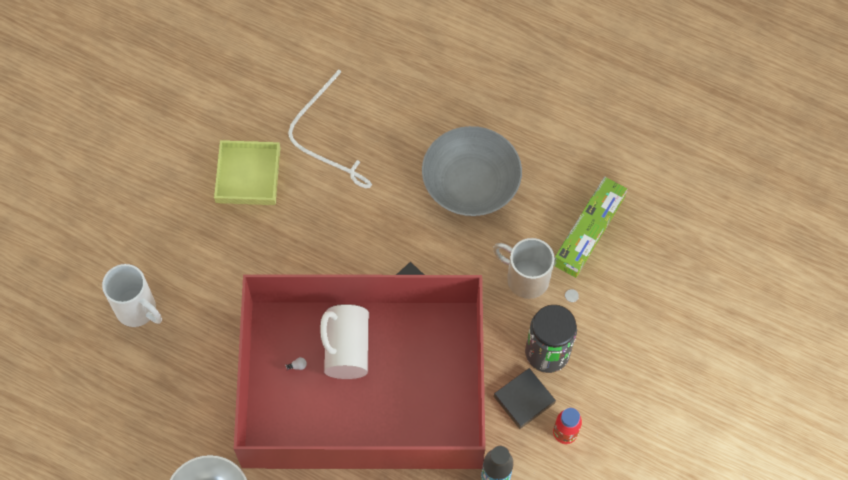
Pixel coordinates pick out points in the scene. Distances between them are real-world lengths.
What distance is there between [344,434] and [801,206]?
920mm

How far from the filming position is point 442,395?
2437mm

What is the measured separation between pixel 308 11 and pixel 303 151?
0.304 metres

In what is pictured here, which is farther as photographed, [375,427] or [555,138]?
[555,138]

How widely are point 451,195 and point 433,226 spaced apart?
68 millimetres

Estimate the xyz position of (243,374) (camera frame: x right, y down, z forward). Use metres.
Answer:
(-0.298, 0.222, 2.370)

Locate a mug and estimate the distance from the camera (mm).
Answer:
(527, 266), 2533 mm

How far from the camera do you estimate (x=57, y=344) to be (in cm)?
247.2

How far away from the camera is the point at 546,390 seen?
7.951 ft

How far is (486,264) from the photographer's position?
2539mm

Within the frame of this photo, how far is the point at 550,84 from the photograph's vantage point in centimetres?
268.8

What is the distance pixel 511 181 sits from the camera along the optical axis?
8.457 feet

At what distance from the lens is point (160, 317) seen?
242.3 centimetres

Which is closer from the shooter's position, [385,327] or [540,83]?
[385,327]

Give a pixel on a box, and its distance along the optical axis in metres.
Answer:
[590,227], 2.526 metres

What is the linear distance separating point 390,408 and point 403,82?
636mm

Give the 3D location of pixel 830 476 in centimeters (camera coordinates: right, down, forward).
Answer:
(67.7, 39.4, 238.8)

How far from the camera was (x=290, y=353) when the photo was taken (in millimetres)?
2465

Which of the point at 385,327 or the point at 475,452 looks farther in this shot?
the point at 385,327
